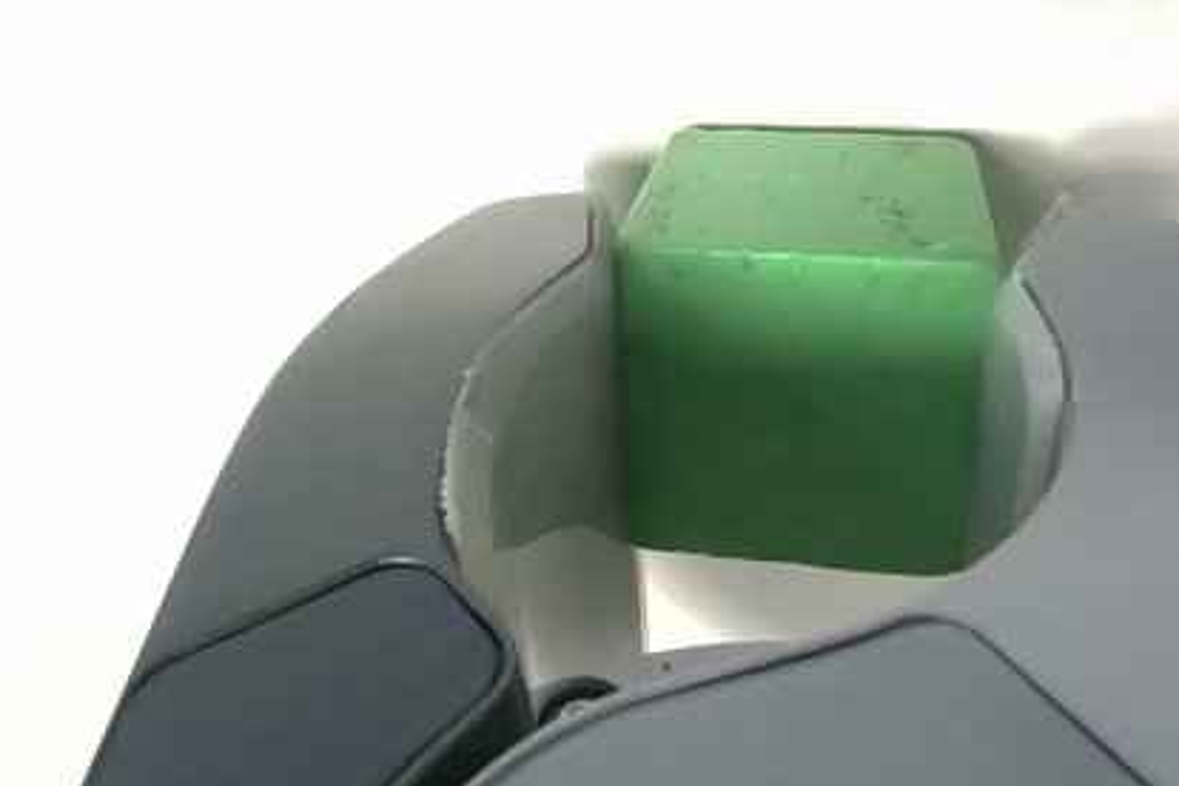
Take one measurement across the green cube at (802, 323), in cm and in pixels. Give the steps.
Real size: about 5.2 cm
Edge pixels: (786, 559), (816, 135)
Size in the image = sqrt((816 - 786)^2 + (559 - 135)^2) = 425 px
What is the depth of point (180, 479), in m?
0.209
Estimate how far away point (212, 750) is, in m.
0.065
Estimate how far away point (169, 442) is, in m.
0.205
